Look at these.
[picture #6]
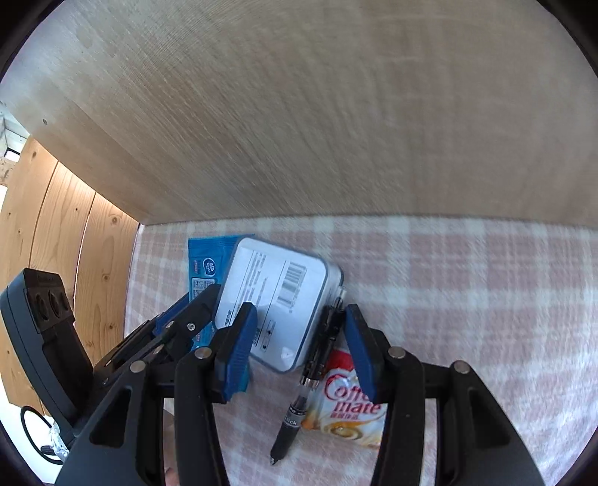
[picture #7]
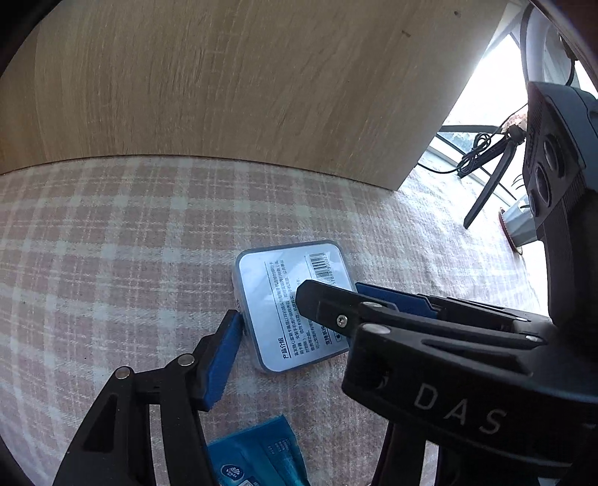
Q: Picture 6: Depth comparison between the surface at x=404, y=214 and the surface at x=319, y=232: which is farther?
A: the surface at x=319, y=232
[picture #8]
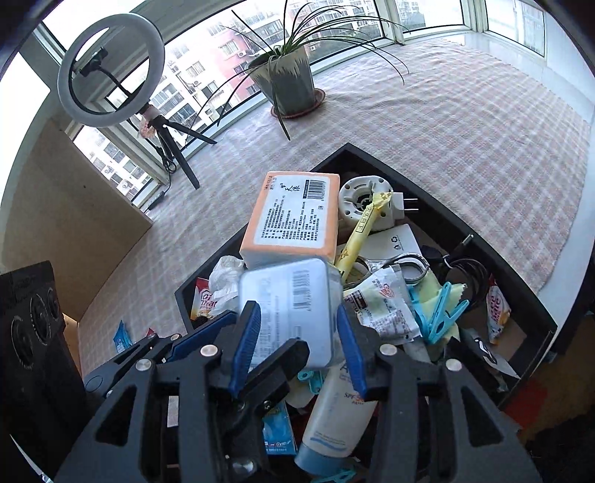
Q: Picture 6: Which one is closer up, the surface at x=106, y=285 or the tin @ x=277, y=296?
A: the tin @ x=277, y=296
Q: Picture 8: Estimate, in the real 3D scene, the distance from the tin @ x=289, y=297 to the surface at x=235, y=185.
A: 319 mm
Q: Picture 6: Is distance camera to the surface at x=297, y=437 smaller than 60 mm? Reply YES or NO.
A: NO
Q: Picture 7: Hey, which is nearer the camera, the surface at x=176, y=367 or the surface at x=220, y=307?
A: the surface at x=176, y=367
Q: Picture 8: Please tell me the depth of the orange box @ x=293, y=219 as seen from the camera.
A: 208 mm
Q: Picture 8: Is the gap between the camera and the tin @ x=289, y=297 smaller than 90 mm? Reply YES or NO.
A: NO
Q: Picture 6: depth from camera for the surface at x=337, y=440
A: 107 mm
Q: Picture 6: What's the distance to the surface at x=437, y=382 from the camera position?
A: 60 mm
